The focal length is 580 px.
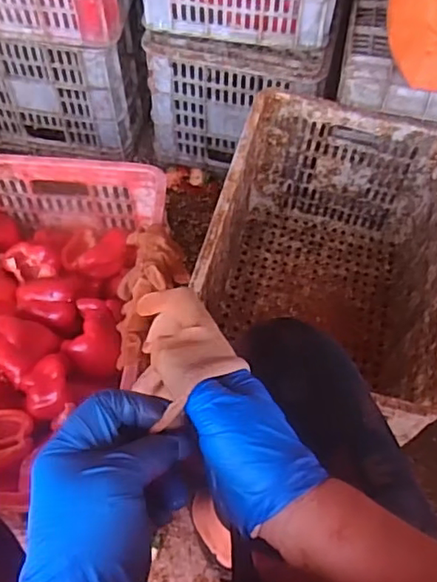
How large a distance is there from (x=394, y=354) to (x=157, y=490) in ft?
2.449

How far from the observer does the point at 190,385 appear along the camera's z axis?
34.4 cm

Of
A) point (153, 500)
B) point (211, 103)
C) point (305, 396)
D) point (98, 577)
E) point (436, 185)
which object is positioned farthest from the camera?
point (211, 103)

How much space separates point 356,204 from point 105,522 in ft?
3.085

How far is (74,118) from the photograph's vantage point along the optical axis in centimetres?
121.3

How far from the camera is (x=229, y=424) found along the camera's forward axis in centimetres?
32.7

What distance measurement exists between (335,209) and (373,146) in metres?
0.182

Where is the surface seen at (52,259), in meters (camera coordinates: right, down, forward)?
(-0.260, -0.049, 0.928)

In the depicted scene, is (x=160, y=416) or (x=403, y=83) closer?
(x=160, y=416)

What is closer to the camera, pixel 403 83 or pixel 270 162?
pixel 403 83

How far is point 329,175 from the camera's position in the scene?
3.537 feet

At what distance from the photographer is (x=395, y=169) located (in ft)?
3.334

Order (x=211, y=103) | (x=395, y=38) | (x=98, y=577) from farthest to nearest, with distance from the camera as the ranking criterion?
(x=211, y=103), (x=395, y=38), (x=98, y=577)

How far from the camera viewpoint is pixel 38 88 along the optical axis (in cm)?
117.0

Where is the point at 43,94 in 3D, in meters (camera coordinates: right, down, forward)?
(-0.346, -0.389, 1.178)

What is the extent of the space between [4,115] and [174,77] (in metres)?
0.398

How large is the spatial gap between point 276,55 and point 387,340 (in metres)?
0.562

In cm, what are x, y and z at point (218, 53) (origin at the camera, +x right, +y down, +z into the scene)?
(0.1, -42.9, 105.1)

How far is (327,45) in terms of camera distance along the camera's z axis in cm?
106.7

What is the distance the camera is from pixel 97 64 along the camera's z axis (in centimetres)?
109.9

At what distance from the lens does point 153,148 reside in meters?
1.302

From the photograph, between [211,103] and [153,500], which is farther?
[211,103]

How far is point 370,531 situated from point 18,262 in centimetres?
76.3
